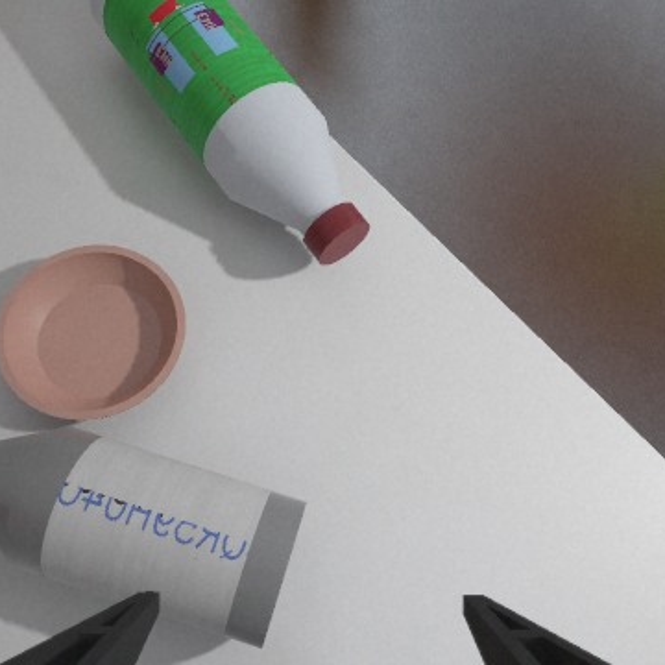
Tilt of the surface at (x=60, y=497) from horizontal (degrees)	1
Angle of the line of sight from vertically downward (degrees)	21
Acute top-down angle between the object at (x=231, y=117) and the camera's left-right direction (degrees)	54
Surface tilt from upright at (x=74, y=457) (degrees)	56
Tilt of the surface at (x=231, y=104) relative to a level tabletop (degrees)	23
